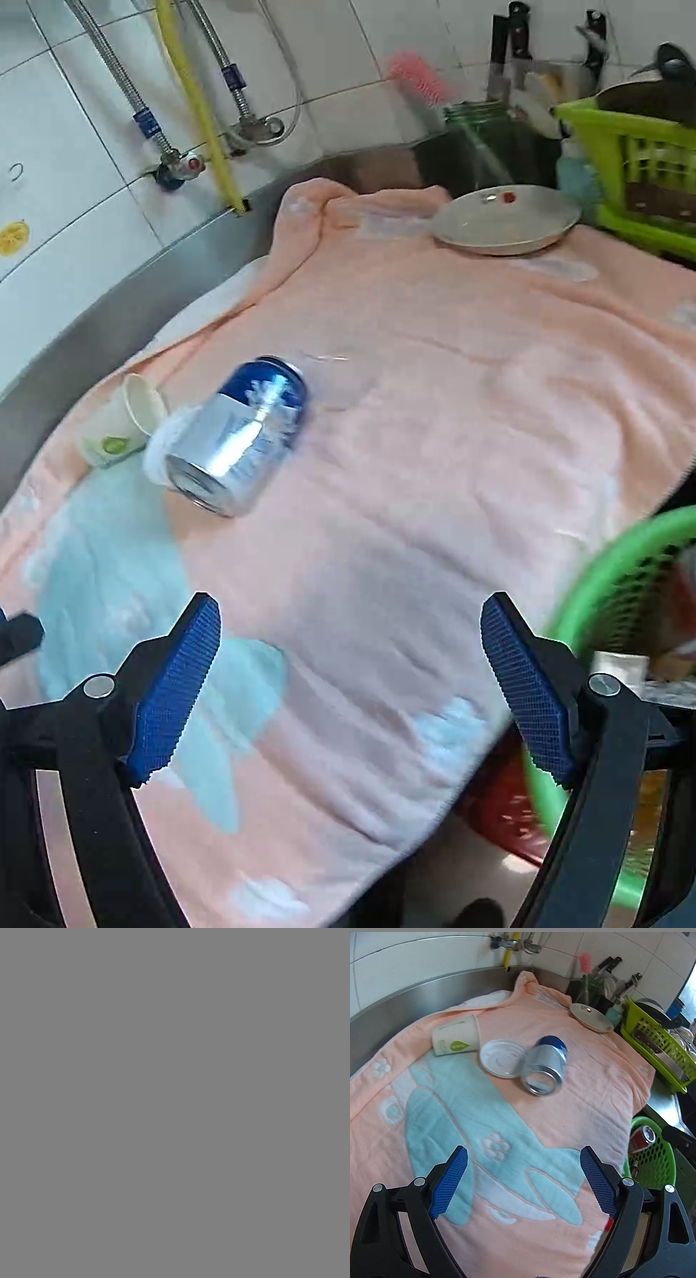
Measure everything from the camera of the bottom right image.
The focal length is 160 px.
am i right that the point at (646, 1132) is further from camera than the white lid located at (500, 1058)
Yes.
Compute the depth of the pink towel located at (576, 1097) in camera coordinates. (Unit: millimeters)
Around 296 mm.
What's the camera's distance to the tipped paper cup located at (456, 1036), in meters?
Around 0.245 m.
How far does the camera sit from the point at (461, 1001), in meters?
Around 0.346 m.
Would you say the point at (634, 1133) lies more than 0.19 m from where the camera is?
Yes.
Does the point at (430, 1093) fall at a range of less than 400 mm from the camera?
Yes.
